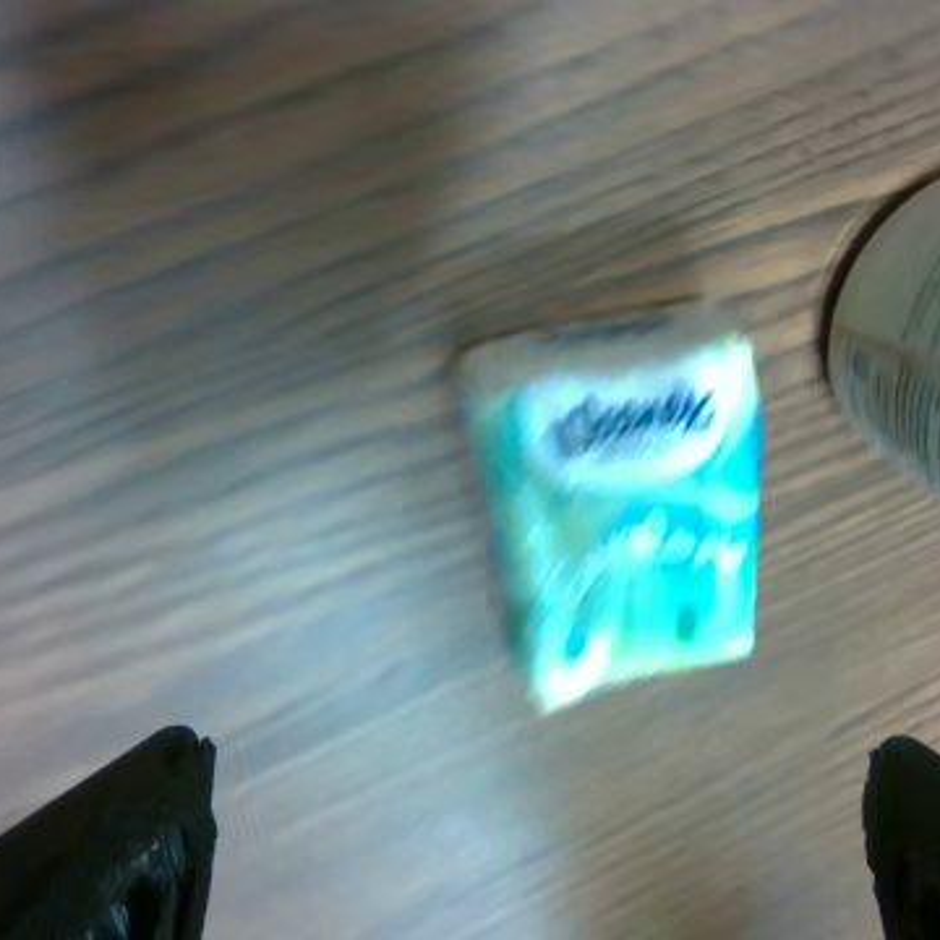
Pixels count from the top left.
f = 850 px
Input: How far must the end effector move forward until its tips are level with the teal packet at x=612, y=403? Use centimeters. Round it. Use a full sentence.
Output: Along the gripper's pointing direction, the teal packet at x=612, y=403 lies ahead of the fingertips by 6cm.
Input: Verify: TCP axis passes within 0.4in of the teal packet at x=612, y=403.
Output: No
